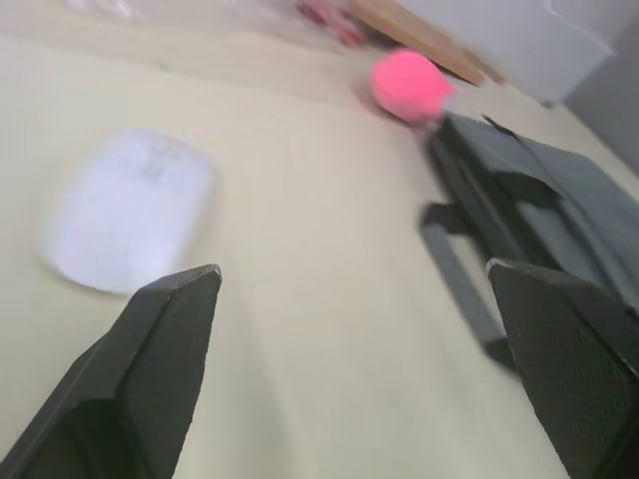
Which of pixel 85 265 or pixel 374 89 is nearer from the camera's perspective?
pixel 85 265

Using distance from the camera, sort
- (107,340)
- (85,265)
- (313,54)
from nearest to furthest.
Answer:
1. (107,340)
2. (85,265)
3. (313,54)

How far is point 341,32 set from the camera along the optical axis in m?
0.47

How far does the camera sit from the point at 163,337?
6.7 centimetres

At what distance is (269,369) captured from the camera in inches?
6.96

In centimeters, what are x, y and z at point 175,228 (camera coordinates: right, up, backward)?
(-7.0, 0.5, -19.1)

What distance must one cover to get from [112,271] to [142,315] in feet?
0.39

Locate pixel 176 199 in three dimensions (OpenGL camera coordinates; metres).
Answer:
(-0.074, 0.020, -0.201)

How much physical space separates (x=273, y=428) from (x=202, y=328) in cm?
9.3

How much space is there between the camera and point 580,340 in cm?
6.5

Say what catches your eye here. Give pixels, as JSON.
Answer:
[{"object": "mouse", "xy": [129, 225]}]

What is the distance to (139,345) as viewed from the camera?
2.40 inches

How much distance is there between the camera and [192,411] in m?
0.08

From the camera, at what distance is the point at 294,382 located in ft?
0.58

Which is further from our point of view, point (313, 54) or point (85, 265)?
point (313, 54)

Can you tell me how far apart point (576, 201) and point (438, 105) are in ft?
0.54

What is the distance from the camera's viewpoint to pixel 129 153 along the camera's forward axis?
0.22 m

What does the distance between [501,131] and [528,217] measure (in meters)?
0.16
